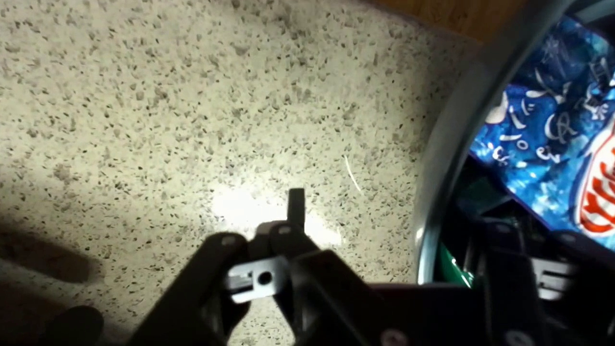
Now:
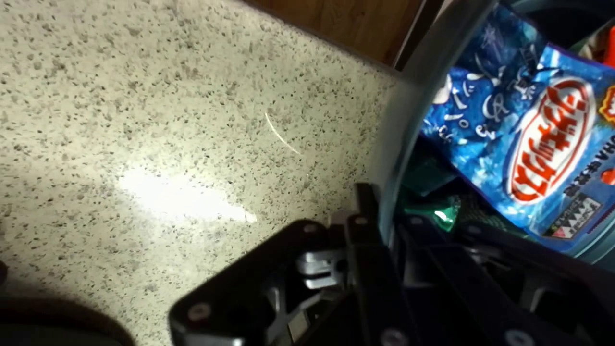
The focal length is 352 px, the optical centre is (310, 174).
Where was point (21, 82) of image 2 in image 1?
[124, 115]
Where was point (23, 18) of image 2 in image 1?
[127, 43]
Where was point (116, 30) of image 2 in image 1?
[221, 50]
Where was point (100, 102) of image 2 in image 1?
[202, 133]
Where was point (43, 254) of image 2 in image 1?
[140, 300]
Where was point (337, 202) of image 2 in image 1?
hidden
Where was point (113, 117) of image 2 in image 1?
[215, 150]
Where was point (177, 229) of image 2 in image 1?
hidden
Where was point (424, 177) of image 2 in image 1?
moved
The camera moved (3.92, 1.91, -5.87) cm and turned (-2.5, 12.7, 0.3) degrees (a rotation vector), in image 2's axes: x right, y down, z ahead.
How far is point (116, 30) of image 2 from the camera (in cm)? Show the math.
Same point in image 1: (221, 50)
Lens distortion: small
Without the rotation = (221, 50) rotated by (2.5, -12.7, -0.3) degrees = (128, 21)
Parallax in x = 128 - 116 = 12 px
Pixels from centre = 128 - 310 = -182 px
Depth = (focal length * move right - pixels from centre * move ahead) / parallax = (352 * 3.92 - (-182) * (-5.87)) / 12 = (1379.84 - 1068.34) / 12 = 311.5 / 12 = 26.0 cm
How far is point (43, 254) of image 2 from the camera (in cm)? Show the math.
Same point in image 1: (140, 300)
Lens distortion: small
Without the rotation = (140, 300) rotated by (2.5, -12.7, -0.3) degrees = (35, 301)
Parallax in y = 301 - 254 = 47 px
Pixels from centre = 301 - 174 = 127 px
Depth = (focal length * move down - pixels from centre * move ahead) / parallax = (352 * 1.91 - 127 * (-5.87)) / 47 = (672.32 - (-745.49)) / 47 = 1417.81 / 47 = 30.2 cm
